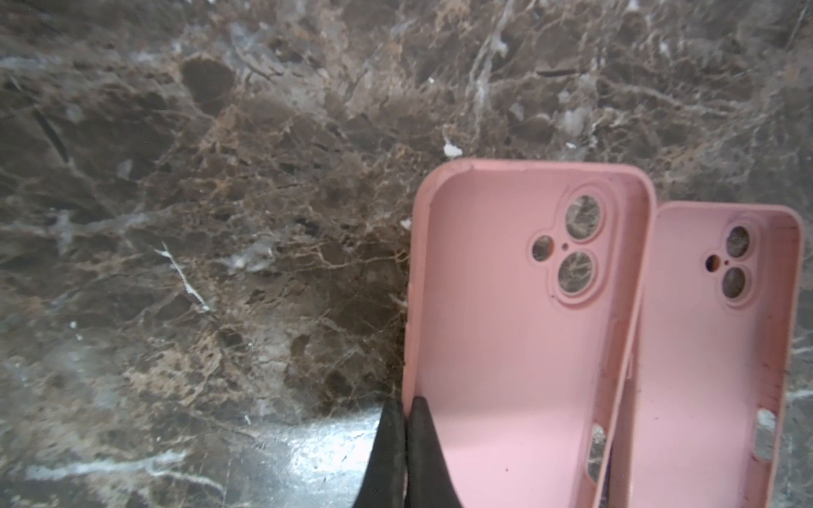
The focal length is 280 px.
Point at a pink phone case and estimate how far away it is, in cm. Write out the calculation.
Location: (518, 352)
Edges: (406, 328), (630, 341)
Apparent size = √((630 - 406)² + (341 - 328)²) = 224 px
Real size ≈ 9.3 cm
Distance from the camera = focal length × real size / apparent size = 280 × 9.3 / 224 = 11.6 cm
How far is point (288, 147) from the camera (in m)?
0.10
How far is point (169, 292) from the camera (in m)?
0.10
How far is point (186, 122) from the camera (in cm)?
9.5
